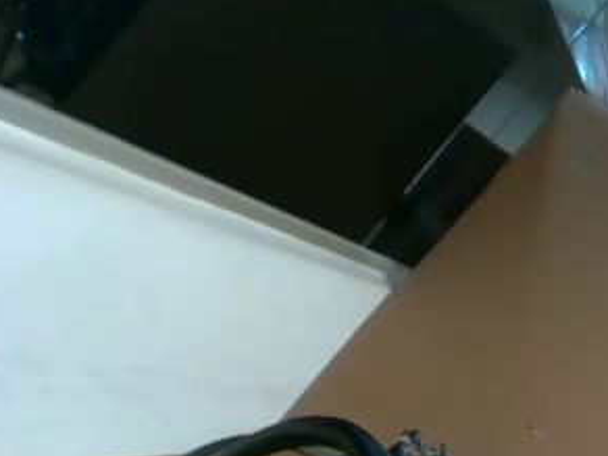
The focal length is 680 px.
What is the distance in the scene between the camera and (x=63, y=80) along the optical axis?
2.045 ft

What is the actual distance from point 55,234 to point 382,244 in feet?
1.939

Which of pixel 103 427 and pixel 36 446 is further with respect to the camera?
pixel 103 427

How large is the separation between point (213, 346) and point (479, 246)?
1.377ft

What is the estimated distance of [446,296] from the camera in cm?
100.9

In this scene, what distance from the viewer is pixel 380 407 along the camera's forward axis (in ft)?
3.367

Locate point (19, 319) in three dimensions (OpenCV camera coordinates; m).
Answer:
(-0.249, 0.082, 0.633)

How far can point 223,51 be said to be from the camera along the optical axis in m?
0.710

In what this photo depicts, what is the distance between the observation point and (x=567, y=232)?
3.063 ft

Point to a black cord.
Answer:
(244,444)

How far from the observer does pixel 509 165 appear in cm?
101.1

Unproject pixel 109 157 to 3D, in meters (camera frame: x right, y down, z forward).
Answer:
(-0.162, -0.059, 0.601)

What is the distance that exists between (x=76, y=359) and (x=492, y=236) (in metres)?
0.594

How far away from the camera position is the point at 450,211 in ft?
3.722

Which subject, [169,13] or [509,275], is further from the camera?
[509,275]

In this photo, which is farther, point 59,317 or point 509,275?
point 509,275

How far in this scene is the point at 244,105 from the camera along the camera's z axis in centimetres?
76.5

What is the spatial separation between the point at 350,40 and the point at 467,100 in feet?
0.970
